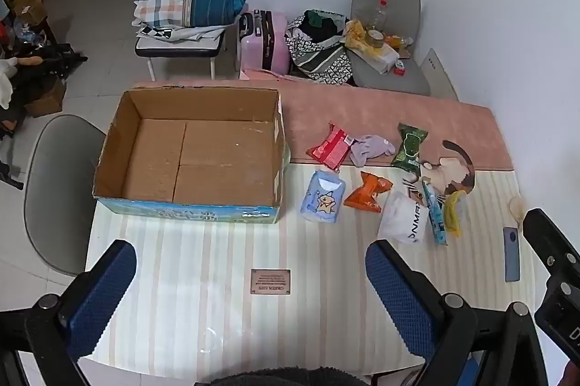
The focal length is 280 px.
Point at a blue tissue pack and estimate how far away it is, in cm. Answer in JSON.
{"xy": [323, 197], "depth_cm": 50.4}
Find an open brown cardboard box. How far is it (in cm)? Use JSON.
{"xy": [194, 156], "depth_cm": 56.2}
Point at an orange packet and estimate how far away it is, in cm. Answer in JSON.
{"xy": [371, 192], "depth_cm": 49.1}
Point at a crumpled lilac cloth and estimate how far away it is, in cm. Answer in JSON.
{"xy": [371, 149], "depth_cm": 55.0}
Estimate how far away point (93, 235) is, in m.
0.479
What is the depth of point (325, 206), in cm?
49.7
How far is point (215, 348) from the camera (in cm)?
39.5
